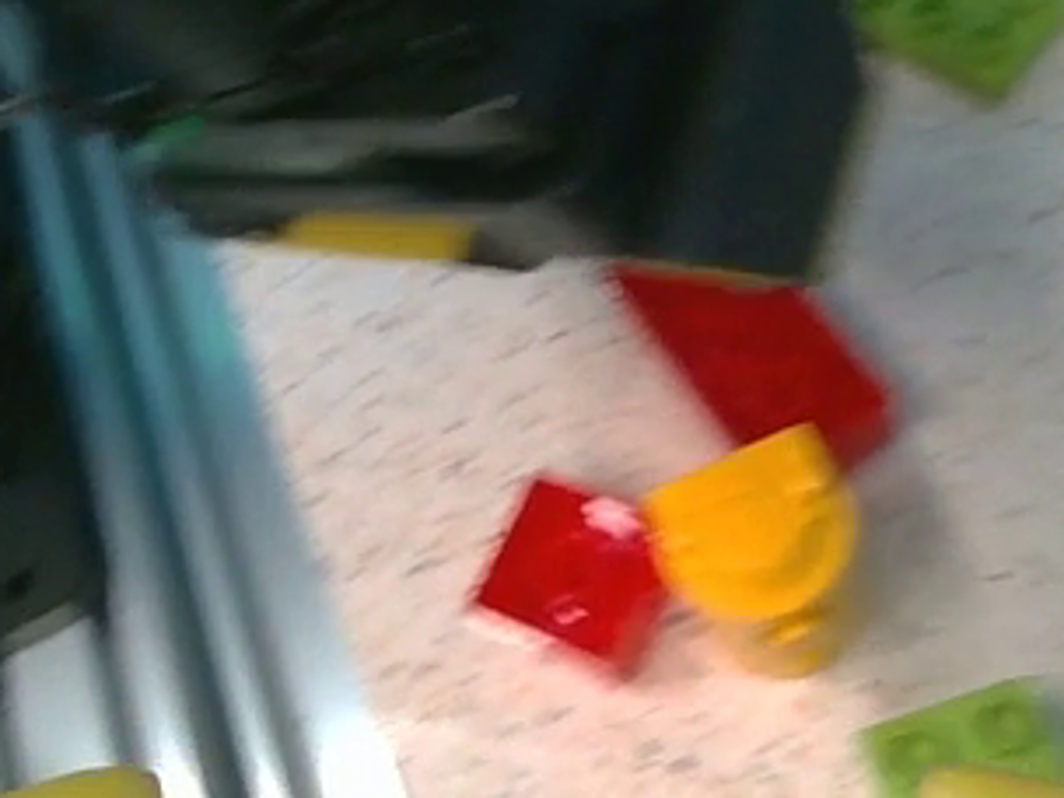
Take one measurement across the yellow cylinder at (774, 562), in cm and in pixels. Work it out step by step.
Actual size ≈ 3.3 cm
Opposite edges: (689, 603), (860, 522)
Size in pixels = √((860 − 689)² + (603 − 522)²) = 189 px
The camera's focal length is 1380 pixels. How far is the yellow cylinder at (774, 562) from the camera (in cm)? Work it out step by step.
Distance from the camera = focal length × actual size ÷ size in pixels = 1380 × 3.3 ÷ 189 = 24.1 cm
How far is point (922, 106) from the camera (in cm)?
32.7
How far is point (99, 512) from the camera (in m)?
0.337
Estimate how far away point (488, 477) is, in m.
0.312
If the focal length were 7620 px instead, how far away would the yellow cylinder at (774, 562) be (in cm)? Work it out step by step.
Distance from the camera = focal length × actual size ÷ size in pixels = 7620 × 3.3 ÷ 189 = 133.0 cm
